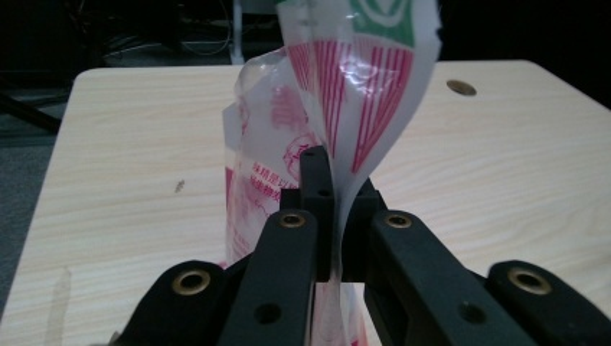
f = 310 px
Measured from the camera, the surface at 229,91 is 0.401 m away.
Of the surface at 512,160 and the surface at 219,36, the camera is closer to the surface at 512,160.
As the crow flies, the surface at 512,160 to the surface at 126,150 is 0.443 m.
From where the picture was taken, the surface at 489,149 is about 0.399 m away.
